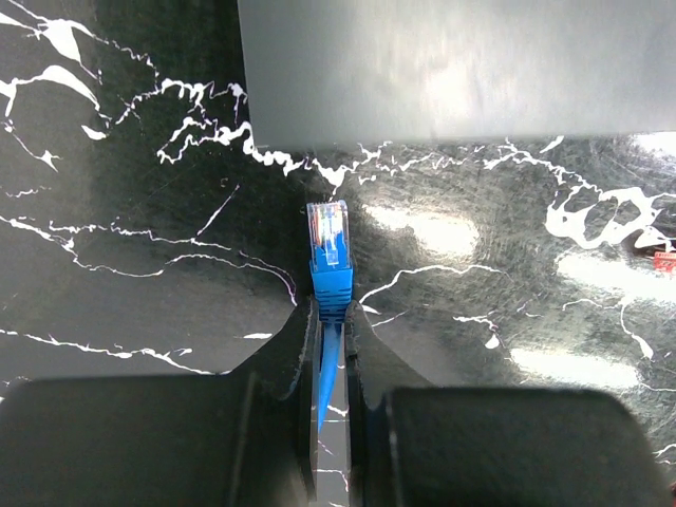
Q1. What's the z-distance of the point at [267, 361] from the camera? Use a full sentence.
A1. The range from the camera to the point at [267, 361] is 8.7 centimetres.

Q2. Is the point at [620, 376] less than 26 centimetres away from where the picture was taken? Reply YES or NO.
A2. YES

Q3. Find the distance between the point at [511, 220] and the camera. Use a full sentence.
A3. The point at [511, 220] has a depth from the camera of 14.6 centimetres.

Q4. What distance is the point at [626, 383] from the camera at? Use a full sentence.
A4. The estimated depth of the point at [626, 383] from the camera is 19.1 centimetres.

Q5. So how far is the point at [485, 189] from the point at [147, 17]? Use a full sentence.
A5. The 3D distance between the point at [485, 189] and the point at [147, 17] comes to 11.3 centimetres.

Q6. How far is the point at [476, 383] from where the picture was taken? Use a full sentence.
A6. Seen from the camera, the point at [476, 383] lies at a depth of 18.0 centimetres.

